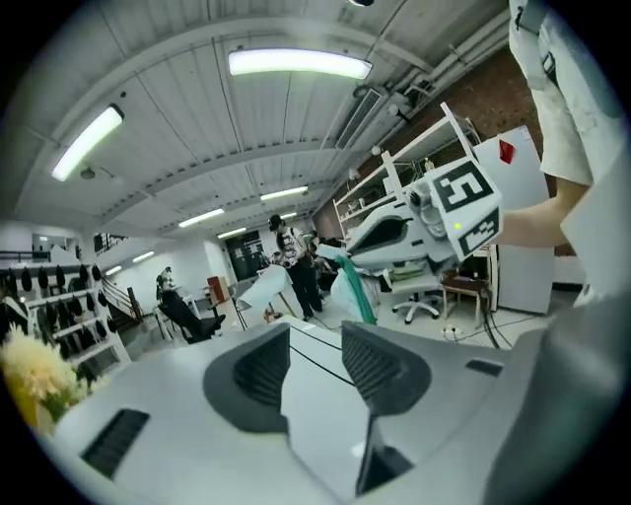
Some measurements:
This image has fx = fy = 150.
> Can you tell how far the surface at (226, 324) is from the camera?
around 268 centimetres
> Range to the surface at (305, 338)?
around 47 centimetres
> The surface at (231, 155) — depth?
around 201 centimetres
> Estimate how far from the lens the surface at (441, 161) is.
around 147 centimetres
